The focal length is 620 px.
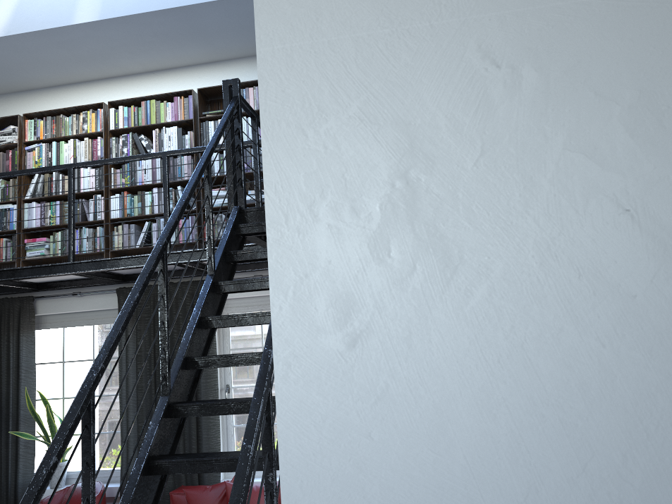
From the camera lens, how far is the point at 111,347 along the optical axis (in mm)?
2047

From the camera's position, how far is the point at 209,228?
3.08 meters

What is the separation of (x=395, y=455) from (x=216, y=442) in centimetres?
499

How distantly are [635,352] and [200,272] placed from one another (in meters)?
5.21

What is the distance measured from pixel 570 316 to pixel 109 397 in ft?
19.1

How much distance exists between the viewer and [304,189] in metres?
0.93

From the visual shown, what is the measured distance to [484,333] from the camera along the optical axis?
0.86 m

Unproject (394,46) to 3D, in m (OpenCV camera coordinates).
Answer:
(0.09, -0.31, 0.93)

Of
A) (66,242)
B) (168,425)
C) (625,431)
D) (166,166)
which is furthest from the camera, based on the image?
(66,242)

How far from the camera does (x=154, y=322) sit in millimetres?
5730

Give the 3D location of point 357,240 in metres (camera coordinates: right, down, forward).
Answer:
(0.03, -0.02, 0.90)

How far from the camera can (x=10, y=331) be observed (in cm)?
597

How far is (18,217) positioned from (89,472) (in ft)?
15.6

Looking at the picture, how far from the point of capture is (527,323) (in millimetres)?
848

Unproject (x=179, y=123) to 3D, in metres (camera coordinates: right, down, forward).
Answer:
(-1.46, -1.21, 5.79)

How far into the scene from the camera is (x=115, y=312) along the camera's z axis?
19.8 feet

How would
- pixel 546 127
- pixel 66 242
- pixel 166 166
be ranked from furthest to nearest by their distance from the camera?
pixel 66 242
pixel 166 166
pixel 546 127

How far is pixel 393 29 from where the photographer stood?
93 centimetres

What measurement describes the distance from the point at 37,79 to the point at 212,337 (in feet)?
14.9

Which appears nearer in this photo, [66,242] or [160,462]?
[160,462]

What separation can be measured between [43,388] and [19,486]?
89 cm

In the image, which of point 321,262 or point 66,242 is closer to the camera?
point 321,262

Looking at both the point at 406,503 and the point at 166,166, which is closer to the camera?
the point at 406,503
